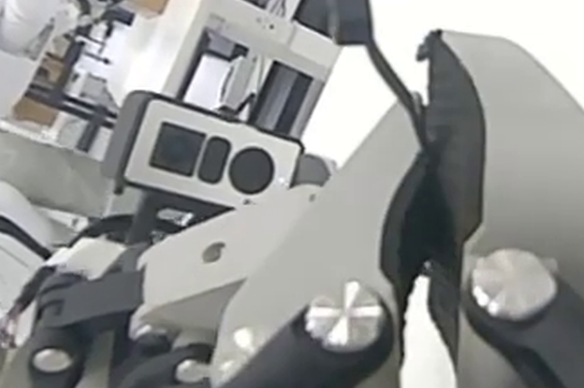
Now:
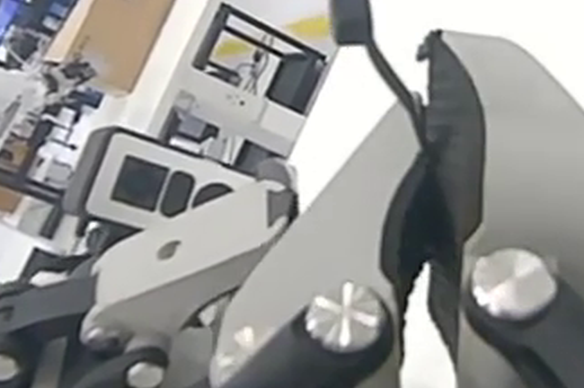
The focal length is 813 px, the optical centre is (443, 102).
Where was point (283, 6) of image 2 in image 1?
out of view
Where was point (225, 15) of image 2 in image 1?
out of view
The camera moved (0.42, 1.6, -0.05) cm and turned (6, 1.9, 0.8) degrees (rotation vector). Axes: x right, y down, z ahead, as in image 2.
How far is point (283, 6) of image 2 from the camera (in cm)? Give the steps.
In image 1: out of view, so can't triangulate
Depth by eye: about 311.2 cm
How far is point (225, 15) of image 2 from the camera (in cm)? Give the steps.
In image 1: out of view, so can't triangulate
Depth by eye: about 243.2 cm
